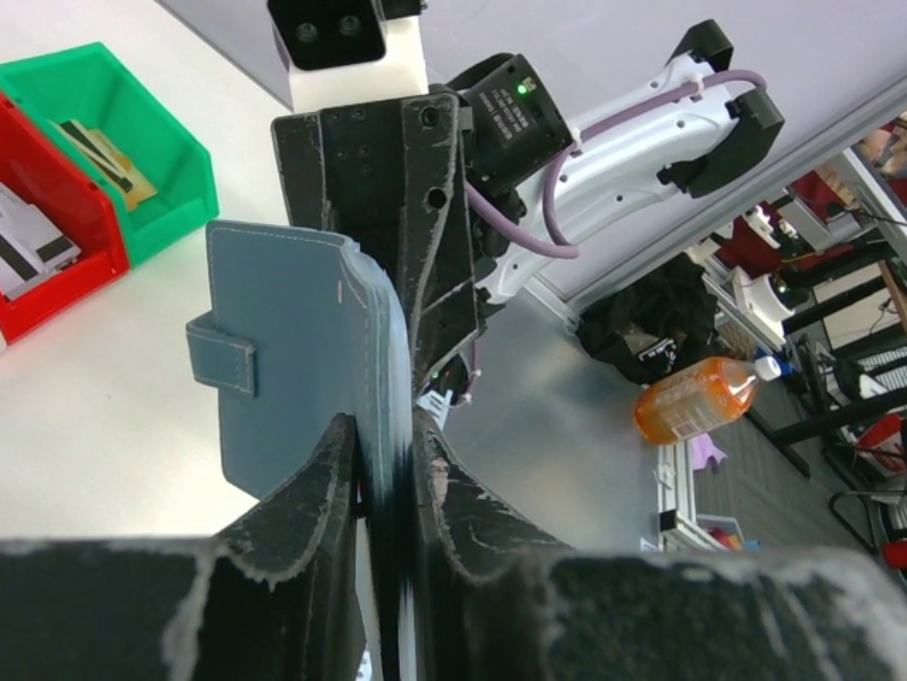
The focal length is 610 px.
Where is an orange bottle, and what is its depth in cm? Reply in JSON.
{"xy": [697, 400], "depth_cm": 86.5}
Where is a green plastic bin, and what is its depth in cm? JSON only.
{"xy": [75, 84], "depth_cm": 55.1}
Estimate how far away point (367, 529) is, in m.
0.120
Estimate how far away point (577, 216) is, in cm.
52.2
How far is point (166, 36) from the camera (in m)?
0.731
